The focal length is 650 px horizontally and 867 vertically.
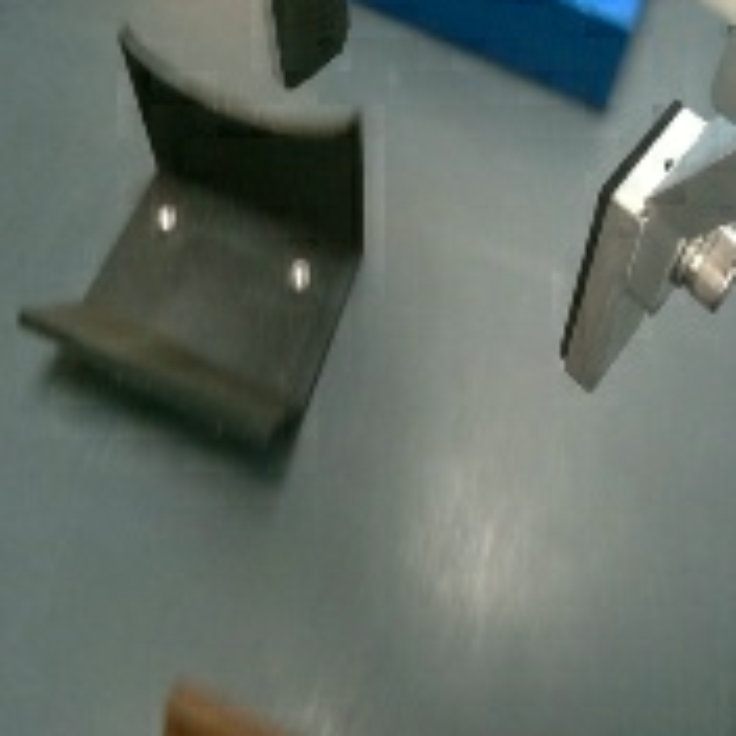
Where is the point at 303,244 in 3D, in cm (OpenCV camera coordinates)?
(-3.3, -4.8, 33.6)

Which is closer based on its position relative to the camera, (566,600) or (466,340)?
(566,600)

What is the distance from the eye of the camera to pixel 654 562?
27.8cm

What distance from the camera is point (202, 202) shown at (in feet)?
1.14

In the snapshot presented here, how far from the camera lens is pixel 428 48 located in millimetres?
402

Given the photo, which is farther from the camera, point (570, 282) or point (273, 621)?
point (570, 282)

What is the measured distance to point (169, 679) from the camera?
266 mm

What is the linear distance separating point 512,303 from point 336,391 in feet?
0.31

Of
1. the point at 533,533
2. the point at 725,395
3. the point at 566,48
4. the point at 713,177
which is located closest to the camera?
the point at 713,177

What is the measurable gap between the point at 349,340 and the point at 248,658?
0.12 meters

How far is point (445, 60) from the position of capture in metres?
0.40

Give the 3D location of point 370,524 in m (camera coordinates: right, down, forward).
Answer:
(0.001, 0.051, 0.288)

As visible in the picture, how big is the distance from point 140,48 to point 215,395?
132 millimetres

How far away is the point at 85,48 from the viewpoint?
40.4 cm

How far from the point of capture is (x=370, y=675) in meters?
0.27

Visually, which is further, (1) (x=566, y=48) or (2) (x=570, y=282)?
(1) (x=566, y=48)

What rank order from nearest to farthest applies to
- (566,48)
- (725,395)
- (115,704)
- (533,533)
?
(115,704), (533,533), (725,395), (566,48)

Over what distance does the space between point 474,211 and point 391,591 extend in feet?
0.53

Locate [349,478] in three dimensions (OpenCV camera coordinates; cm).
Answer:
(-0.8, 3.7, 29.5)

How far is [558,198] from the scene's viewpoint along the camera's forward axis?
1.162 ft

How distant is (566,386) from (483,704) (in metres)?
0.12

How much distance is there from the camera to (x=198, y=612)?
275 millimetres

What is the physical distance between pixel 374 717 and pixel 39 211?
0.26 metres
